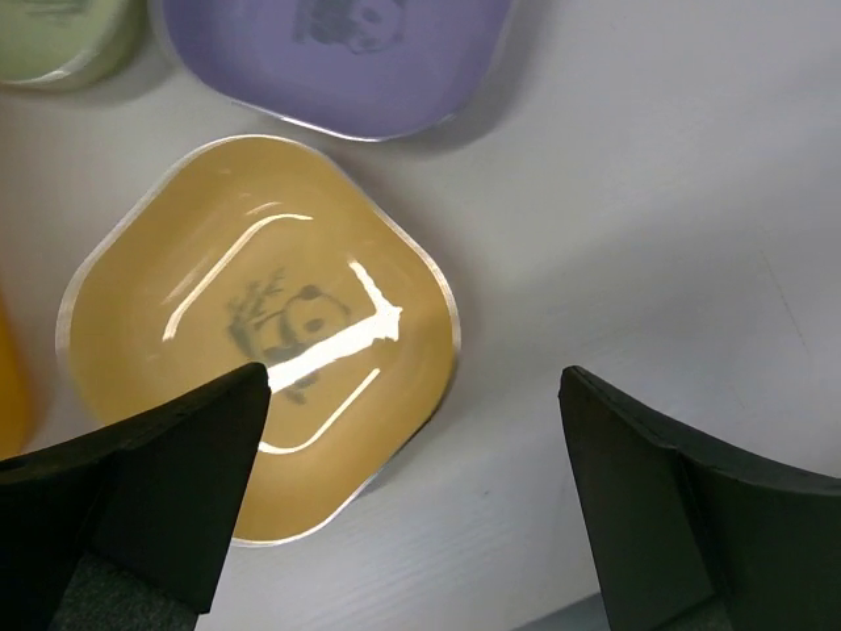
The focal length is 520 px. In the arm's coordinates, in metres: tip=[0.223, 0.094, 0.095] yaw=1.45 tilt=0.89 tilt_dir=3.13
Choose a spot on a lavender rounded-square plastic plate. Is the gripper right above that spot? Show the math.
Lavender rounded-square plastic plate: at (348, 69)
Where the gripper would land: (439, 361)
Error right in the picture ≈ -0.043 m
Error up in the picture ≈ 0.131 m
Picture right, in the arm's axes = (cos(yaw), sin(yaw)) = (cos(1.45), sin(1.45)) = (0.121, 0.993)
Picture up, in the arm's axes = (-sin(yaw), cos(yaw)) = (-0.993, 0.121)
Move = error right × picture right + error up × picture up = -0.043 × (0.121, 0.993) + 0.131 × (-0.993, 0.121) = (-0.135, -0.027) m
Target = tip + move = (0.223, 0.094) + (-0.135, -0.027) = (0.088, 0.067) m
Distance to move = √((-0.135)² + (-0.027)²) = 0.138 m
Lined up (within 0.02 m)? 0.138 ≥ 0.02, so no
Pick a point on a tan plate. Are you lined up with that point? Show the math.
Tan plate: at (258, 257)
Where the gripper would land: (439, 361)
Error right in the picture ≈ -0.084 m
Error up in the picture ≈ 0.045 m
Picture right, in the arm's axes = (cos(yaw), sin(yaw)) = (cos(1.45), sin(1.45)) = (0.121, 0.993)
Picture up, in the arm's axes = (-sin(yaw), cos(yaw)) = (-0.993, 0.121)
Move = error right × picture right + error up × picture up = -0.084 × (0.121, 0.993) + 0.045 × (-0.993, 0.121) = (-0.055, -0.078) m
Target = tip + move = (0.223, 0.094) + (-0.055, -0.078) = (0.168, 0.016) m
Distance to move = √((-0.055)² + (-0.078)²) = 0.095 m
Lined up (within 0.02 m)? 0.095 ≥ 0.02, so no
